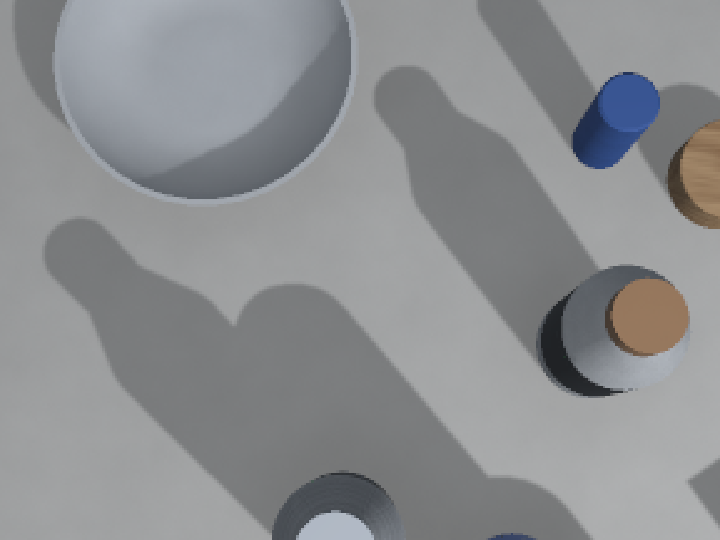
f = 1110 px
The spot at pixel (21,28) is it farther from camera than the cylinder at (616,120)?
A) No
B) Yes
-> B) Yes
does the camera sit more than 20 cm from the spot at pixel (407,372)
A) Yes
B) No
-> A) Yes
